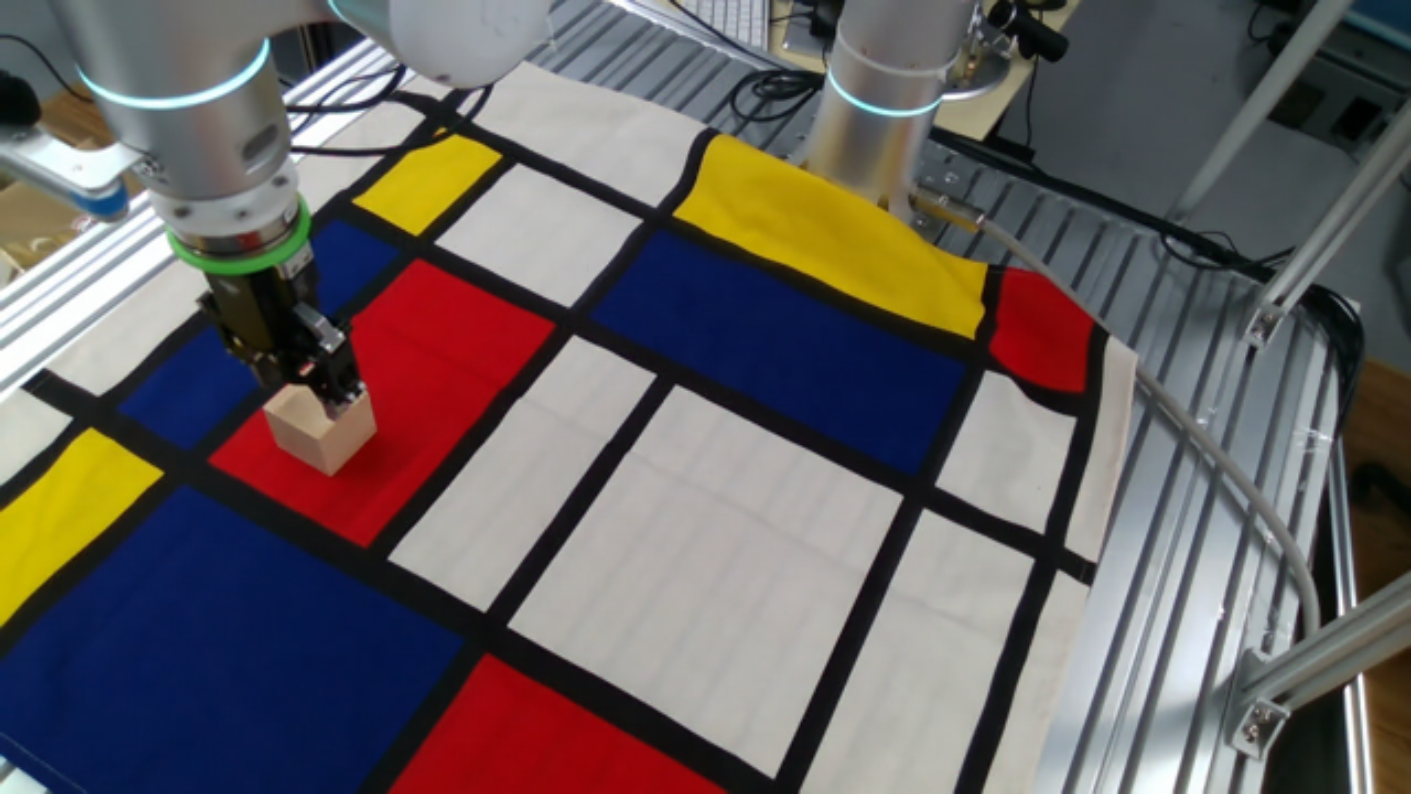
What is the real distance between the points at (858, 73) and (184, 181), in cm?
64.9
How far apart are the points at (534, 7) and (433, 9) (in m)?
0.062
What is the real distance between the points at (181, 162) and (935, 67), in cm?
69.2
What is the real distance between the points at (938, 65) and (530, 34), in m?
0.558
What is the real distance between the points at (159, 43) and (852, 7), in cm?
65.9
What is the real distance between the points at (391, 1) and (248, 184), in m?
0.173
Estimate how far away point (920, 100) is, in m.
1.009
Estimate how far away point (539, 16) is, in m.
0.539
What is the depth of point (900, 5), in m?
0.928
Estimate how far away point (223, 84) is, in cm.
54.8
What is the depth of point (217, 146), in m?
0.569
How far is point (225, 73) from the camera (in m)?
0.543
